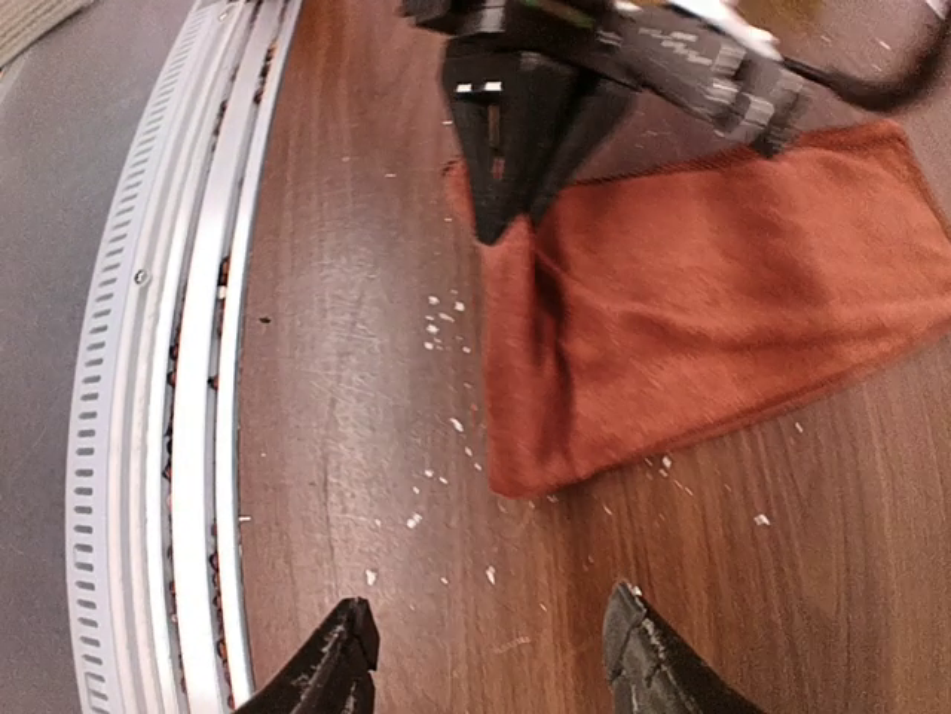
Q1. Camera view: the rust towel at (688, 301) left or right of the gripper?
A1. right

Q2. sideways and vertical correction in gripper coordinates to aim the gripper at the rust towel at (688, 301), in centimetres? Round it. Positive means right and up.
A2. [9, 2]

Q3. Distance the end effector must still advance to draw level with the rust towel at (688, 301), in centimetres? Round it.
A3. 15

